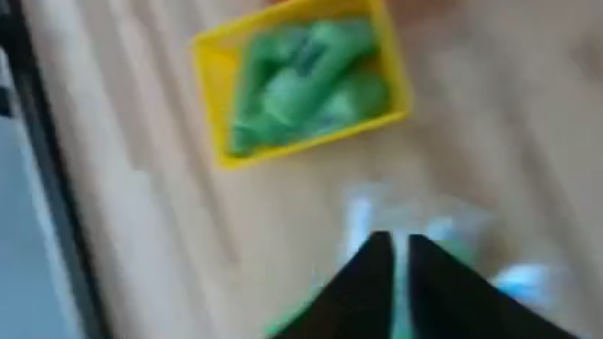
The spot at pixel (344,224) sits 393 mm from the camera.
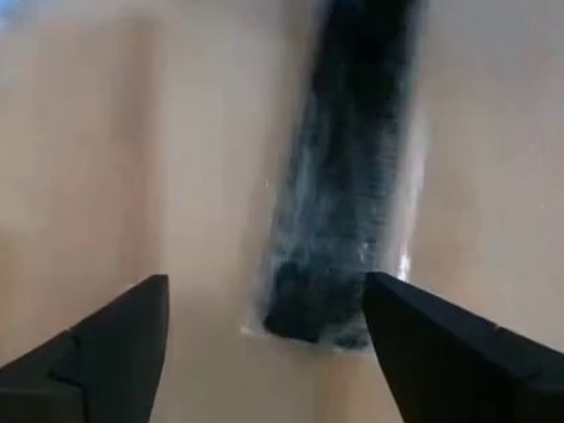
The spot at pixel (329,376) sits 107 mm from the camera.
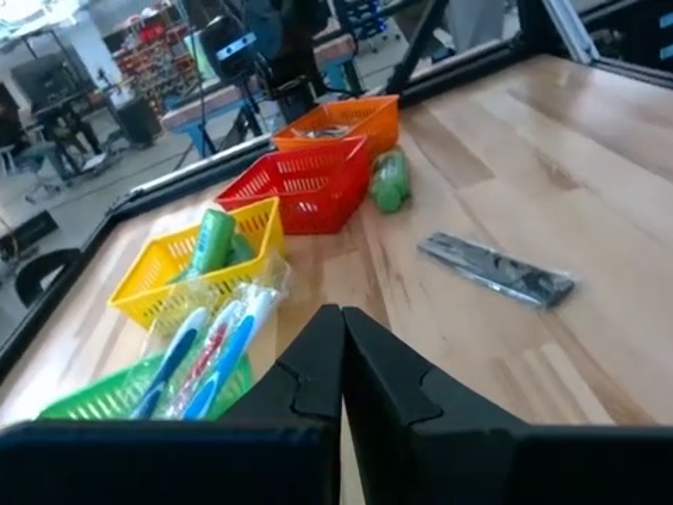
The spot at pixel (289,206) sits 464 mm from the camera.
